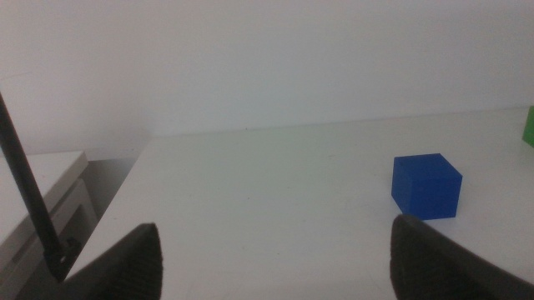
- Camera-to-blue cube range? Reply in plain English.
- About 0.372 m from the camera.
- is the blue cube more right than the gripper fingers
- Yep
